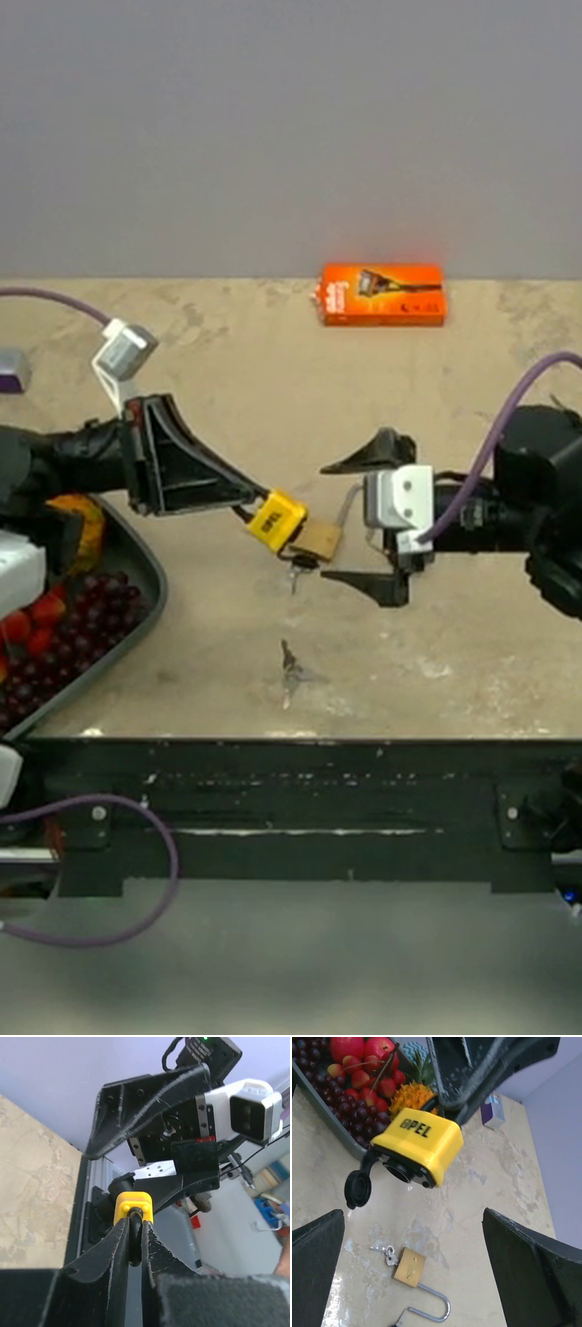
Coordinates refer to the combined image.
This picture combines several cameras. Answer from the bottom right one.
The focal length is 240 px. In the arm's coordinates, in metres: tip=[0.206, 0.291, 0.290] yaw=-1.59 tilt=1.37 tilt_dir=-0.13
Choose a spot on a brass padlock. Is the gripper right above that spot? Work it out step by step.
Brass padlock: at (410, 1265)
Spot straight below the gripper: (331, 1267)
Gap right in the picture ≈ 0.128 m
Gap up in the picture ≈ 0.010 m
Picture right, in the arm's axes = (cos(yaw), sin(yaw)) = (cos(-1.59), sin(-1.59)) = (-0.019, -1.000)
Picture up, in the arm's axes = (-sin(yaw), cos(yaw)) = (1.000, -0.019)
Move = gap right · picture right + gap up · picture up = 0.128 · (-0.019, -1.000) + 0.010 · (1.000, -0.019) = (0.008, -0.128) m
Goal = tip + move = (0.206, 0.291) + (0.008, -0.128) = (0.214, 0.163) m
Distance to move = √(0.008² + (-0.128)²) = 0.128 m
Lined up (within 0.02 m)? 0.128 ≥ 0.02, so no
